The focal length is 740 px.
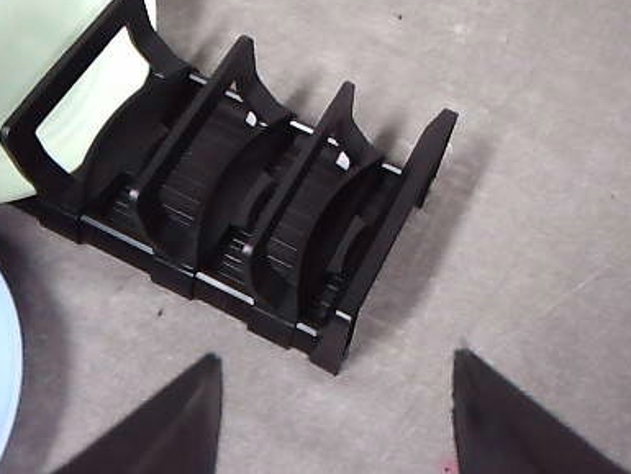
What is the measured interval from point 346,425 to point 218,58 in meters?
0.229

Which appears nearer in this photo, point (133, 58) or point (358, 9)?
point (133, 58)

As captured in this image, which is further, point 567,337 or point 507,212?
point 507,212

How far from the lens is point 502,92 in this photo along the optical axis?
1.459ft

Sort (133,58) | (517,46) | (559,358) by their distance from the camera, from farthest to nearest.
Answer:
(517,46)
(133,58)
(559,358)

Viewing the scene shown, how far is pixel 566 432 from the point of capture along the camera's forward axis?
0.305 ft

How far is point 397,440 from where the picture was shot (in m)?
0.357

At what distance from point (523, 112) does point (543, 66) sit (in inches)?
1.53

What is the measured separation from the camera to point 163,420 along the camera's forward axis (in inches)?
3.86

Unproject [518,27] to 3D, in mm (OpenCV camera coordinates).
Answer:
(131, -135, 467)

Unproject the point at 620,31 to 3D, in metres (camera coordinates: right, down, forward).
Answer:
(0.197, -0.133, 0.469)

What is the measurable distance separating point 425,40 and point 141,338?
24.9 centimetres

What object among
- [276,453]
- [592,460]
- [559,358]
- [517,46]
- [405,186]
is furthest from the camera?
[517,46]

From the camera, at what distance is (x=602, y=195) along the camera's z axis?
0.417 m

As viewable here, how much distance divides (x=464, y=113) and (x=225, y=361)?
202mm

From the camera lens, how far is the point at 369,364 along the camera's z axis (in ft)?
1.219

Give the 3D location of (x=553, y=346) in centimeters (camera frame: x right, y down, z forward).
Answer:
(12.2, 5.6, 37.9)

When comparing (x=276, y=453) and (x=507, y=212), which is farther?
(x=507, y=212)

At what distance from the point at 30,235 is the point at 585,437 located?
0.977ft

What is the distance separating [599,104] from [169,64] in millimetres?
257

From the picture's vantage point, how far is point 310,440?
0.355 metres

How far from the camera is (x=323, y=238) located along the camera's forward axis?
0.377 meters

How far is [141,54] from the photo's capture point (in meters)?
0.401
